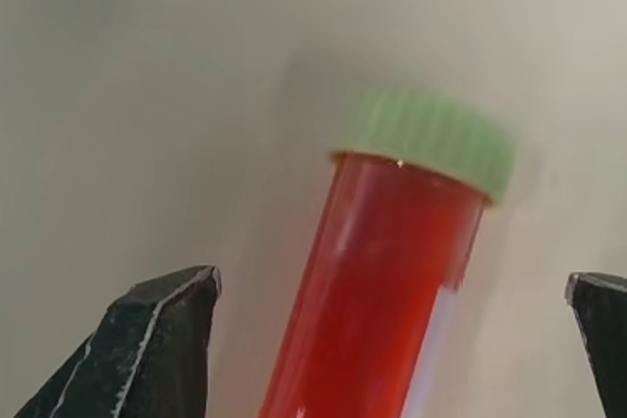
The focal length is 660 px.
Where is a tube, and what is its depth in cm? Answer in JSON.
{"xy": [362, 353], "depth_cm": 12.2}
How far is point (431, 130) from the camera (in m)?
0.123
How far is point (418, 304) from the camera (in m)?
0.123
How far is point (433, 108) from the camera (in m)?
0.124
